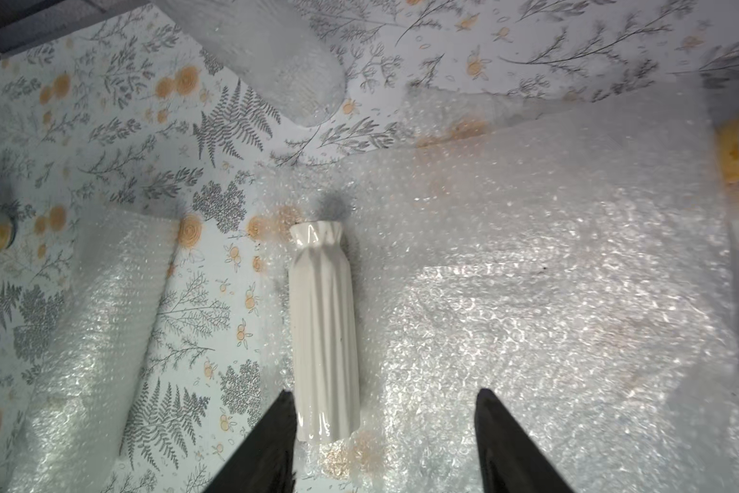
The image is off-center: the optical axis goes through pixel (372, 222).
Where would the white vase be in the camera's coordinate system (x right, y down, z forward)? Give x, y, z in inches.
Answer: -2.1, 2.8, 11.4
